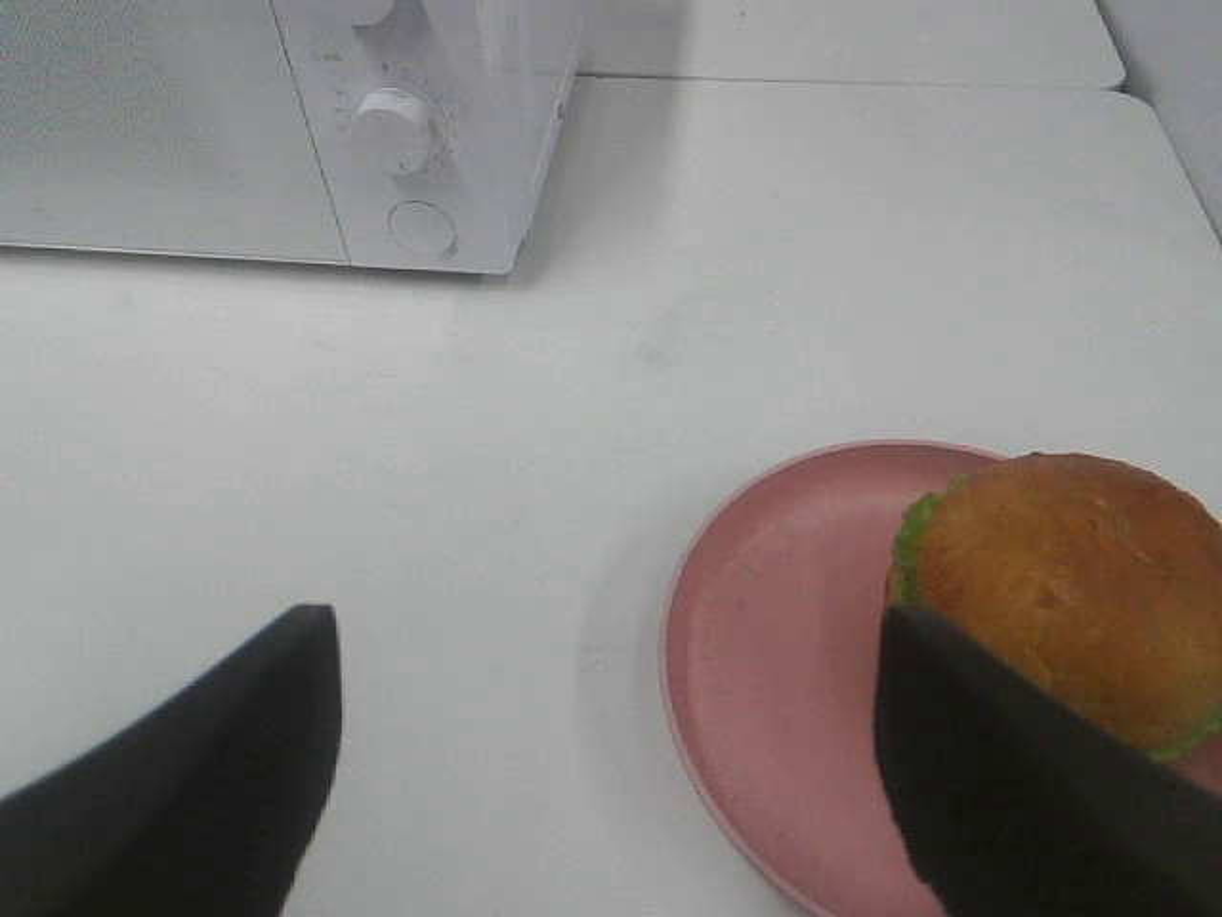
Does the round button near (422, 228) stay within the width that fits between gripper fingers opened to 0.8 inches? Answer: No
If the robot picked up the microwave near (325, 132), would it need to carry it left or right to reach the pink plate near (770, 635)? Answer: Right
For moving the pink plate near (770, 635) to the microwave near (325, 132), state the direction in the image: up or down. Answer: Up
